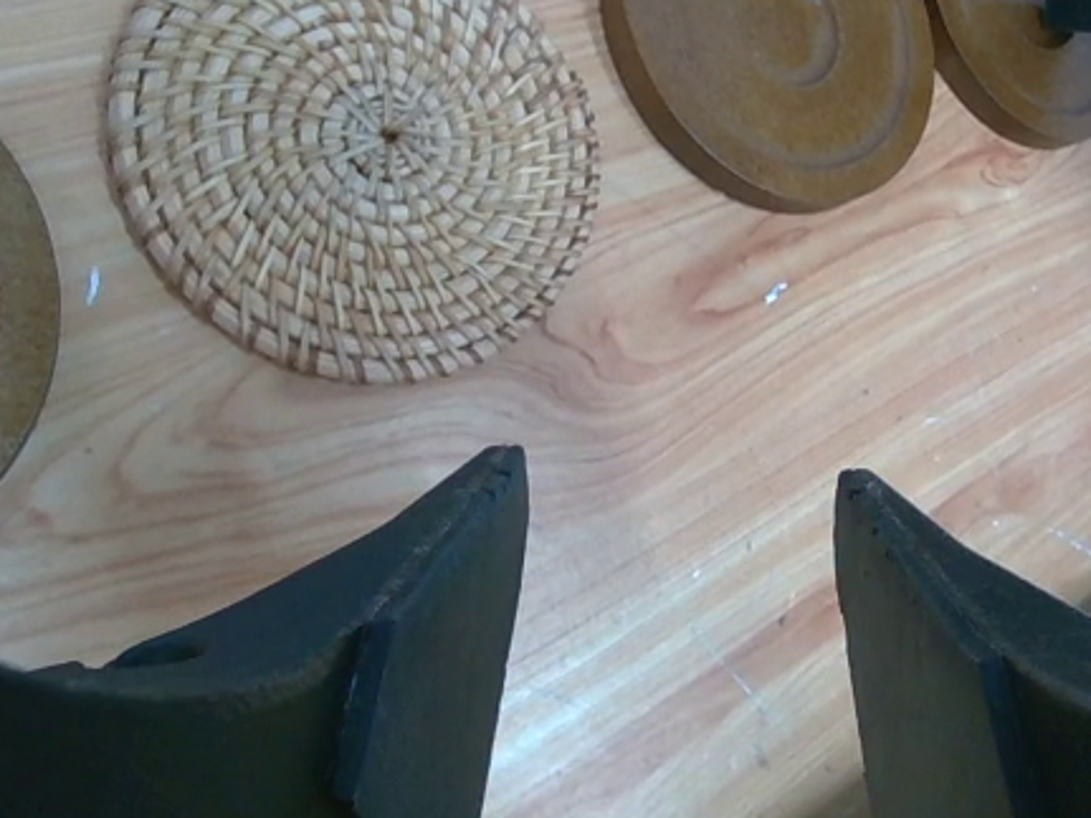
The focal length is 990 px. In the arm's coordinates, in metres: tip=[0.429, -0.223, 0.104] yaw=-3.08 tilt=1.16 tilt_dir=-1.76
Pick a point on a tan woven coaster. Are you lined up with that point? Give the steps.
Tan woven coaster: pixel (353, 145)
Going straight down, the gripper lands at: (484, 508)
Error right in the picture: about -0.038 m
Error up in the picture: about 0.077 m
Picture right, in the arm's axes = (cos(yaw), sin(yaw)) = (cos(-3.08), sin(-3.08)) = (-0.998, -0.062)
Picture up, in the arm's axes = (-sin(yaw), cos(yaw)) = (0.062, -0.998)
Move = error right * picture right + error up * picture up = -0.038 * (-0.998, -0.062) + 0.077 * (0.062, -0.998) = (0.043, -0.074) m
Goal = tip + move = (0.429, -0.223) + (0.043, -0.074) = (0.472, -0.297) m
Distance to move = sqrt(0.043^2 + (-0.074)^2) = 0.086 m
Lined up (within 0.02 m)? 0.086 >= 0.02, so no
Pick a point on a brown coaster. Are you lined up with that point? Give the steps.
Brown coaster: pixel (763, 16)
Going straight down, the gripper lands at: (484, 508)
Error right in the picture: about 0.068 m
Error up in the picture: about 0.140 m
Picture right, in the arm's axes = (cos(yaw), sin(yaw)) = (cos(-3.08), sin(-3.08)) = (-0.998, -0.062)
Picture up, in the arm's axes = (-sin(yaw), cos(yaw)) = (0.062, -0.998)
Move = error right * picture right + error up * picture up = 0.068 * (-0.998, -0.062) + 0.140 * (0.062, -0.998) = (-0.059, -0.144) m
Goal = tip + move = (0.429, -0.223) + (-0.059, -0.144) = (0.370, -0.367) m
Distance to move = sqrt((-0.059)^2 + (-0.144)^2) = 0.156 m
Lined up (within 0.02 m)? 0.156 >= 0.02, so no
